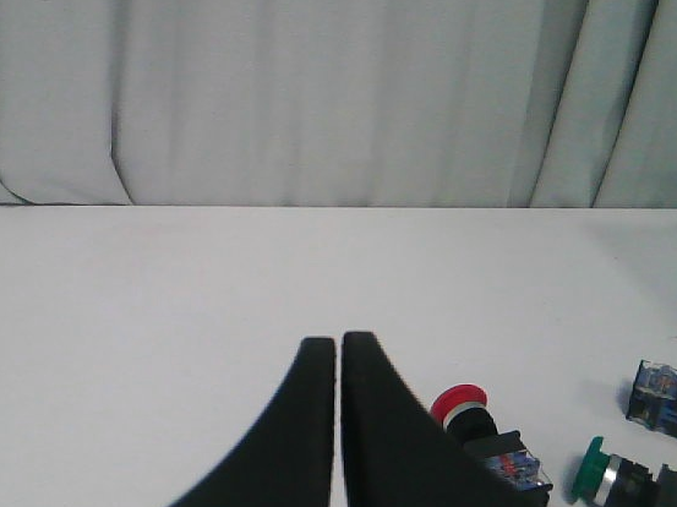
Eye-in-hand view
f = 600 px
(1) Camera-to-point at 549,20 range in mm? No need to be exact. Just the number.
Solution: 590
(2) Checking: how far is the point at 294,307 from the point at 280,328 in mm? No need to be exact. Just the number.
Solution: 31
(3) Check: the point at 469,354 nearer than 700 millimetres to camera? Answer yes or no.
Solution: yes
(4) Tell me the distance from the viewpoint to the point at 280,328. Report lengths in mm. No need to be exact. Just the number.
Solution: 481
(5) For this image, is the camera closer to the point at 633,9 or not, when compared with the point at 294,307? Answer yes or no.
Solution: no
